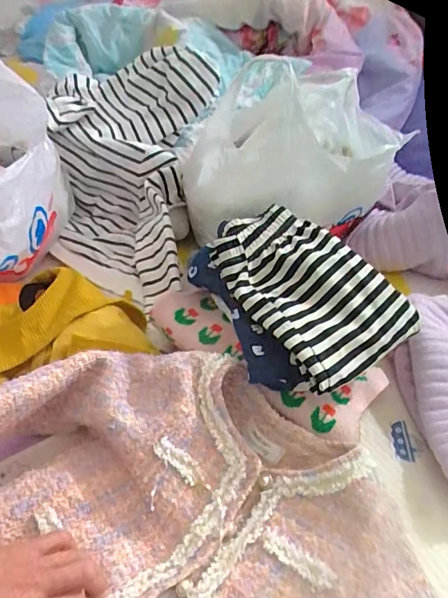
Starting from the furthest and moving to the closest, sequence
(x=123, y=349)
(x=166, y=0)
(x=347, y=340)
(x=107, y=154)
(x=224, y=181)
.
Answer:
(x=166, y=0), (x=107, y=154), (x=224, y=181), (x=123, y=349), (x=347, y=340)

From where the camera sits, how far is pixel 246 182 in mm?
590

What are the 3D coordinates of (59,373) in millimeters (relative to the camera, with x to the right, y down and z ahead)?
(-159, 72, 445)

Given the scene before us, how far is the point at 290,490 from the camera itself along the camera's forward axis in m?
0.44

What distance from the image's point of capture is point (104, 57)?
33.20 inches

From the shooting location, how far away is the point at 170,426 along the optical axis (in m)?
0.44

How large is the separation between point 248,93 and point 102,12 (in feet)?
0.99

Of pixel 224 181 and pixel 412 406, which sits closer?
pixel 412 406

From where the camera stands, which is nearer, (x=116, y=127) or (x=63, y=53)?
(x=116, y=127)

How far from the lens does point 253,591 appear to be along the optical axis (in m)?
0.39

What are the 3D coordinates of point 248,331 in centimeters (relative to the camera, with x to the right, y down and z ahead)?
(2.6, 3.4, 48.1)

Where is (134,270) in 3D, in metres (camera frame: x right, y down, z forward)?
(-0.138, -0.044, 0.708)

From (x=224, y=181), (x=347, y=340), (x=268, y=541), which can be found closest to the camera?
(x=268, y=541)

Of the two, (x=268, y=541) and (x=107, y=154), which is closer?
(x=268, y=541)

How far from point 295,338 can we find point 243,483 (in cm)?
14.6

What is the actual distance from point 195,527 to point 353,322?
0.25 meters

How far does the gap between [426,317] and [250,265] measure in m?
0.23

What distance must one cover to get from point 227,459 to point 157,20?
743 mm

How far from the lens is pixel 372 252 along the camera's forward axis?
69.7 cm

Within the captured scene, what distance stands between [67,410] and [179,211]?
36.3 cm

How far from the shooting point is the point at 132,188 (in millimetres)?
773

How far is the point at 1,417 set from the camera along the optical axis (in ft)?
1.35

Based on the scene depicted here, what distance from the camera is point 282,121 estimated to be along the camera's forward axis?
0.53 m
